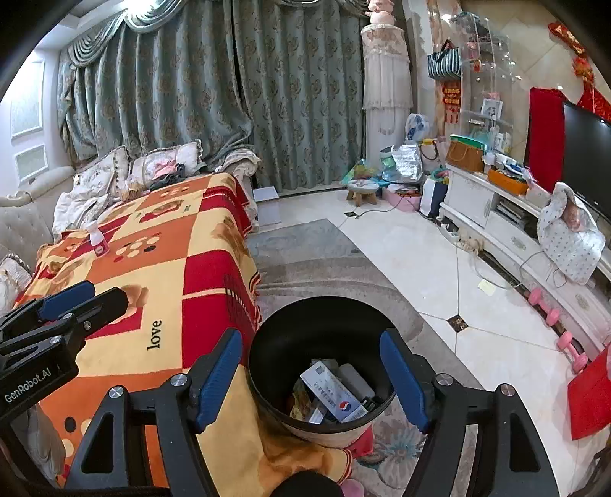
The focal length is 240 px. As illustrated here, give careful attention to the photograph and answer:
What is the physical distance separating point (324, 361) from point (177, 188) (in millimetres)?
978

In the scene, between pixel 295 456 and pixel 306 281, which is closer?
pixel 295 456

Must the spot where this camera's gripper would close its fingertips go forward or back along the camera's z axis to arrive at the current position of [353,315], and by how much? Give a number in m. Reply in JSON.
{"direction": "forward", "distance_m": 0.224}

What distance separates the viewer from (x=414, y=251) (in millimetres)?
1278

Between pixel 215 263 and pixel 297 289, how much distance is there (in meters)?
0.671

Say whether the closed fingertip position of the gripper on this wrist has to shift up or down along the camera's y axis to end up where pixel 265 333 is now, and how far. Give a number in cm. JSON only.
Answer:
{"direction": "down", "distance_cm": 5.1}

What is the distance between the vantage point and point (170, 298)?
0.346m

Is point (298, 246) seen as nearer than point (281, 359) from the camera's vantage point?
No

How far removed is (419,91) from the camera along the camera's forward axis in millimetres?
1587

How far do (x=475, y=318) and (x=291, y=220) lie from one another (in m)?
1.308

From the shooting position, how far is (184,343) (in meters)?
0.276

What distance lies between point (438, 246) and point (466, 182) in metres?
0.482

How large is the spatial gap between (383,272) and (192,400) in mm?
1155

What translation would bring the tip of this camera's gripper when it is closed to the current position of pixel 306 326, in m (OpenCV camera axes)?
(-0.002, 0.052, 0.244)

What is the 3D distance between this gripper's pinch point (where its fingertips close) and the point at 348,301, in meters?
0.228

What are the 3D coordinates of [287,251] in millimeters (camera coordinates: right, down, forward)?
(-112, -112, 1319)

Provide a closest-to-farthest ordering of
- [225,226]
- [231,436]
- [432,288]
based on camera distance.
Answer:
1. [231,436]
2. [225,226]
3. [432,288]

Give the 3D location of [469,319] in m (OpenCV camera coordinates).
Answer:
(0.721, 0.210, 0.854)

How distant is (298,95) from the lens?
169.4 centimetres

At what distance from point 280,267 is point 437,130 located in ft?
5.891

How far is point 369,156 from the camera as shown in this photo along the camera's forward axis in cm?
205.8

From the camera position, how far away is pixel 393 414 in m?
0.588

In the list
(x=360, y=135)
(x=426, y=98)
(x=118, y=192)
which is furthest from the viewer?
(x=360, y=135)

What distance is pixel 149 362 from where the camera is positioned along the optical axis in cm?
24.8

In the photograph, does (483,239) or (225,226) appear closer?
(225,226)

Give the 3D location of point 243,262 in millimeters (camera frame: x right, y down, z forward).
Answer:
(-173, -26, 622)

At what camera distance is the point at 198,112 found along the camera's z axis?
144.3cm
